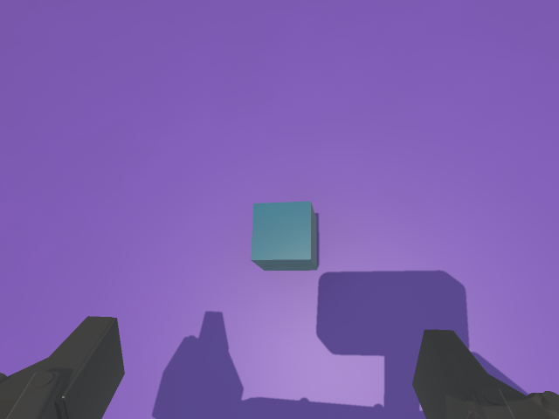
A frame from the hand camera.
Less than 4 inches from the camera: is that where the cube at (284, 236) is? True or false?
False
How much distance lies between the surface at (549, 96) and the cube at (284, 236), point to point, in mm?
Straight line: 174 millimeters.
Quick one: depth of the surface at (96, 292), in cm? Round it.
Close to 23 centimeters.
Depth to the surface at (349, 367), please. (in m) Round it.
Roughly 0.19 meters.
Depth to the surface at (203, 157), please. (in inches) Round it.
It's about 10 inches away.
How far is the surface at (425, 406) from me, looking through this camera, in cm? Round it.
About 11 centimeters from the camera.
